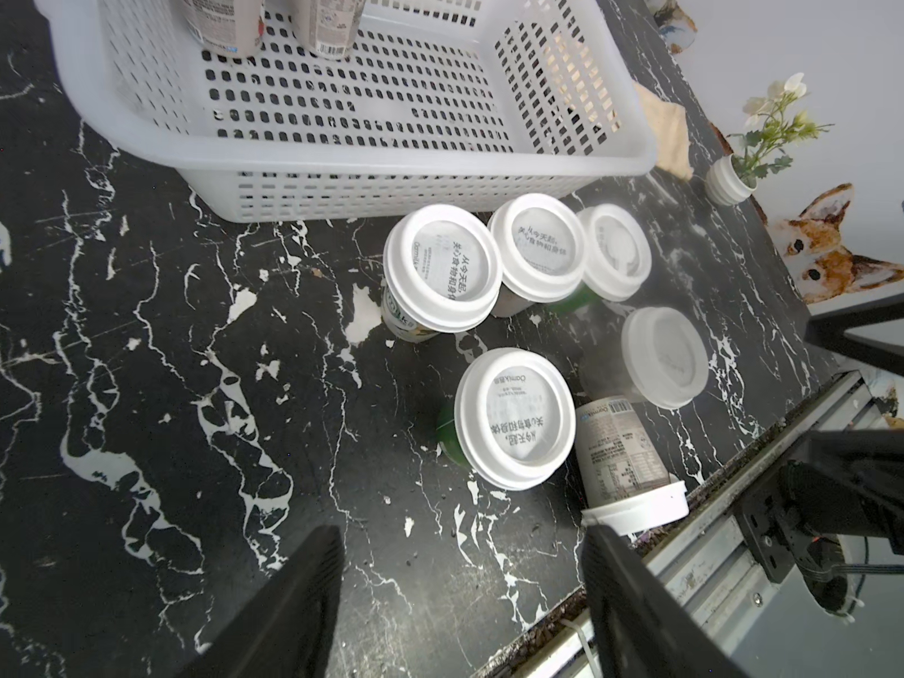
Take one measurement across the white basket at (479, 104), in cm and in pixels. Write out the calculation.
Actual size ≈ 33.8 cm
Opposite edges: (78, 111), (640, 111)
Apparent size = 640 - 78 = 562 px
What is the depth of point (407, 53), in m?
0.352
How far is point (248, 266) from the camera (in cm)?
24.1
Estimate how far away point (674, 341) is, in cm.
28.5
